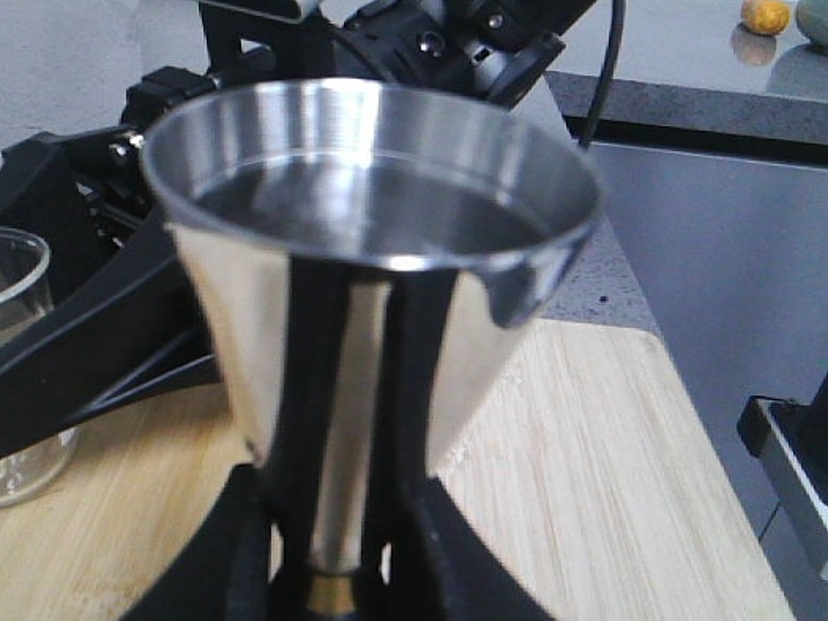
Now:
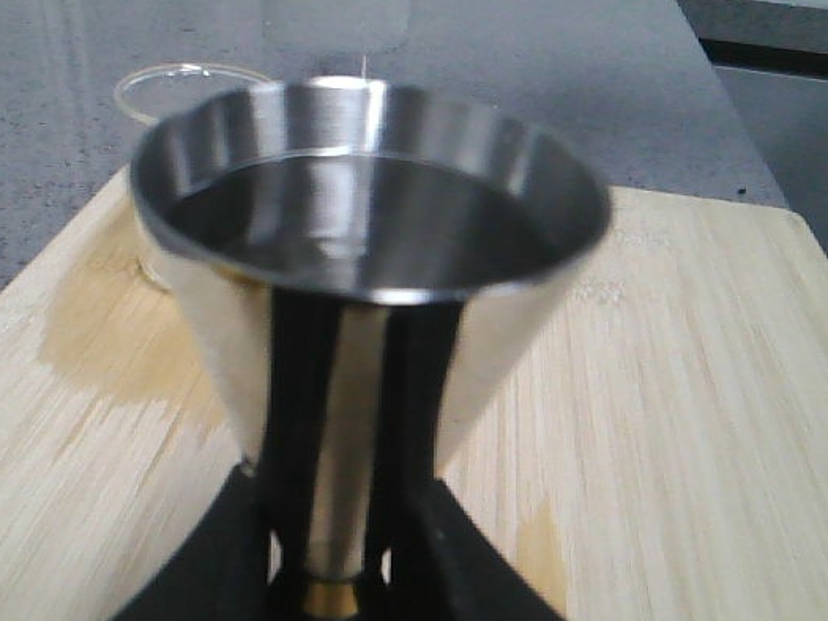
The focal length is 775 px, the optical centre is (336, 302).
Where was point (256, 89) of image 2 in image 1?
moved
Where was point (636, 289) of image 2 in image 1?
[483, 442]
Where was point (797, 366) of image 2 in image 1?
[650, 535]
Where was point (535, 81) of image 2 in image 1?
hidden
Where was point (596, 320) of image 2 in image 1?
hidden
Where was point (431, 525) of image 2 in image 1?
on the gripper
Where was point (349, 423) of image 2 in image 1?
moved
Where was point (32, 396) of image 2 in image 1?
out of view
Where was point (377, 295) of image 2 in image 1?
moved
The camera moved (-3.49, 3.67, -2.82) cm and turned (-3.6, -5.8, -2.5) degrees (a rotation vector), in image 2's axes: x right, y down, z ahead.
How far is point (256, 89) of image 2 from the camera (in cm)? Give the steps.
Same point in image 1: it moved, so can't triangulate
Depth ≈ 9.7 cm
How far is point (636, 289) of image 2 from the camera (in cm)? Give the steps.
Same point in image 1: (483, 442)
Lens distortion: small
With the camera's turn undone = (483, 442) rotated by (3.6, 5.8, 2.5) degrees = (559, 403)
Disparity in y = 403 − 289 = 114 px
Pixels from centre = 403 − 302 = 101 px
Depth = (focal length × move down − pixels from centre × move ahead) ÷ disparity = (775 × 3.67 − 101 × (-2.82)) ÷ 114 = (2844.25 − (-284.82)) ÷ 114 = 3129.07 ÷ 114 = 27.4 cm
